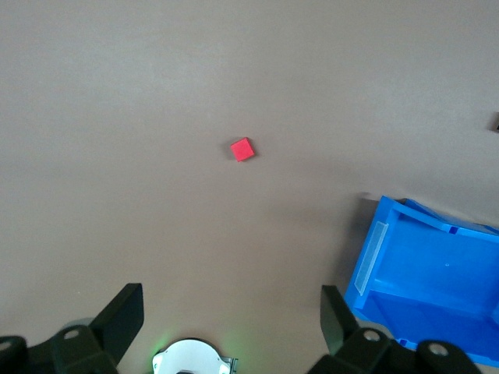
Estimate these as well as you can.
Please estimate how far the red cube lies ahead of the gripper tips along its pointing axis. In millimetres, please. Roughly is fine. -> 431
